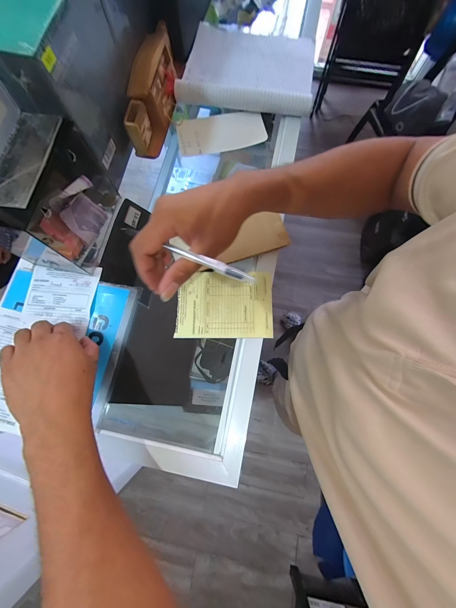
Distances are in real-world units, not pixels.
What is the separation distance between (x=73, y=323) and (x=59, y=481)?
21.9 cm

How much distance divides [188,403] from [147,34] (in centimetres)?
70.3

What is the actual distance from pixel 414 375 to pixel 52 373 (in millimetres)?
330

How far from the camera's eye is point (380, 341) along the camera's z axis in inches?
8.65

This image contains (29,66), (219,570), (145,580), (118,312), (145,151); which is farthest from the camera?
(219,570)

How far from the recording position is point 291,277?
149.3 cm

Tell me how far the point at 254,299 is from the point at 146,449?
253 mm

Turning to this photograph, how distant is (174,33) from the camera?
0.438 meters

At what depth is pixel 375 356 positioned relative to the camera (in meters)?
0.221

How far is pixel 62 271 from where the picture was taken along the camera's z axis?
384 mm

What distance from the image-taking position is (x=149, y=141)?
0.432 m

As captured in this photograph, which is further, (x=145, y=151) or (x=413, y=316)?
(x=145, y=151)

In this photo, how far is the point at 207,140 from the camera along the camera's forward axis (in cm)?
45.6

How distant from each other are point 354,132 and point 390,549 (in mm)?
1838

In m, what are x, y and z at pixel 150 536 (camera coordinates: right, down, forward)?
(-0.359, 1.069, 1.124)

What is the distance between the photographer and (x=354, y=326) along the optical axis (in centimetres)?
27.4

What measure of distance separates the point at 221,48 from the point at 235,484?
76.5 centimetres

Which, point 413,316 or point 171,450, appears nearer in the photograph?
point 413,316

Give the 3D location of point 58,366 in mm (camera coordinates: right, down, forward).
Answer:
(-181, 67, 260)

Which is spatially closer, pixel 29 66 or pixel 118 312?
pixel 29 66

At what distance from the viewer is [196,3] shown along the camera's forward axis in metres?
0.454

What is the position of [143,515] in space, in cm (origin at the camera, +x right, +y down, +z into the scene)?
(-40.7, 102.5, 118.0)

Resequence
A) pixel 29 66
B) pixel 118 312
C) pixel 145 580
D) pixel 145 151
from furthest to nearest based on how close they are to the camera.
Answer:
1. pixel 145 151
2. pixel 118 312
3. pixel 29 66
4. pixel 145 580
